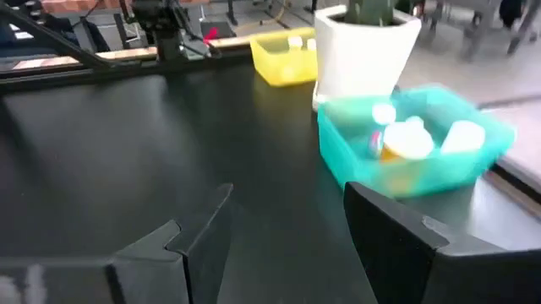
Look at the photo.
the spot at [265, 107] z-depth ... 45.9 centimetres
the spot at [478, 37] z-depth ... 251.6 centimetres
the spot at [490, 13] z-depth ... 238.0 centimetres
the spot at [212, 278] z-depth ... 7.7 centimetres
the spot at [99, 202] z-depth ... 30.7 centimetres
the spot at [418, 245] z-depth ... 6.3 centimetres
